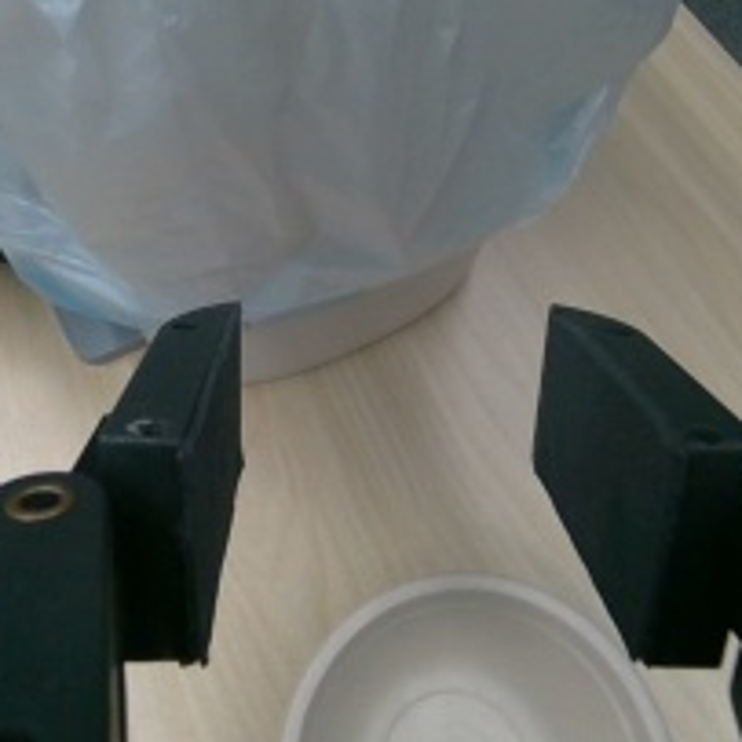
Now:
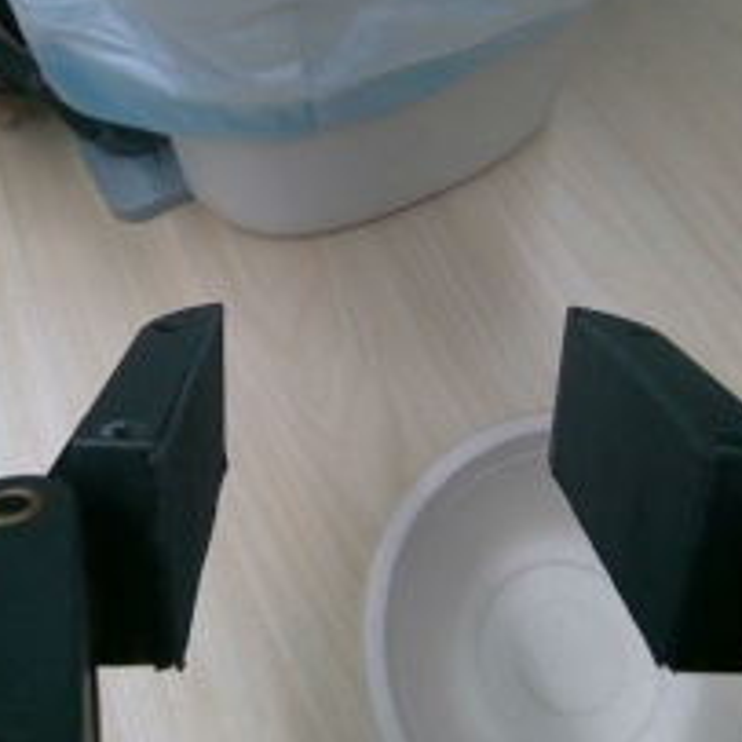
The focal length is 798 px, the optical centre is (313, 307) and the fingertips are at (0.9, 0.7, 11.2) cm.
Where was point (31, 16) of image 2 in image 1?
[9, 240]
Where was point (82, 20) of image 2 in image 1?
[53, 247]
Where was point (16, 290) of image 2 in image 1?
out of view
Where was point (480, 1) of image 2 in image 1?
[384, 262]
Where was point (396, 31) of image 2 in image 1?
[315, 282]
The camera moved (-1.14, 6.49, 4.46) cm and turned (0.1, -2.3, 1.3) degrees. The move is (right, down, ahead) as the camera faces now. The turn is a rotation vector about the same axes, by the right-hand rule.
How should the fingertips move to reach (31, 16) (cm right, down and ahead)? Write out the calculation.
In image 1: (9, 240)
Lens distortion: small
Corrected for the turn = (9, 240) rotated by (-0.1, 2.3, -1.3) degrees = (44, 249)
Shift in y = 249 − 16 = 233 px
Pixels from centre = 249 − 307 = -58 px
Depth = (focal length × move down − pixels from centre × move ahead) ÷ shift = (798 × 6.49 − (-58) × 4.46) ÷ 233 = (5179.02 − (-258.68)) ÷ 233 = 5437.7 ÷ 233 = 23.3 cm
Right of the camera = (x − centre x) × depth ÷ focal length = (31 − 313) × 23.3 ÷ 798 = -8.2 cm
Down from the camera = (y − centre y) × depth ÷ focal length = (16 − 307) × 23.3 ÷ 798 = -8.5 cm
Offset = (right, down, depth) − fingertips = (-8.2, -8.5, 23.3) − (0.9, 0.7, 11.2) = (-9.1, -9.2, 12.1) cm
Between the fingers? no
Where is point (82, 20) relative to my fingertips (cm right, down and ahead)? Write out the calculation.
In image 1: (53, 247)
Lens distortion: small
Corrected for the turn = (53, 247) rotated by (-0.1, 2.3, -1.3) degrees = (87, 255)
Shift in y = 255 − 20 = 235 px
Pixels from centre = 255 − 307 = -52 px
Depth = (focal length × move down − pixels from centre × move ahead) ÷ shift = (798 × 6.49 − (-52) × 4.46) ÷ 235 = (5179.02 − (-231.92)) ÷ 235 = 5410.94 ÷ 235 = 23.0 cm
Right of the camera = (x − centre x) × depth ÷ focal length = (82 − 313) × 23.0 ÷ 798 = -6.7 cm
Down from the camera = (y − centre y) × depth ÷ focal length = (20 − 307) × 23.0 ÷ 798 = -8.3 cm
Offset = (right, down, depth) − fingertips = (-6.7, -8.3, 23.0) − (0.9, 0.7, 11.2) = (-7.6, -9.0, 11.8) cm
Between the fingers? no
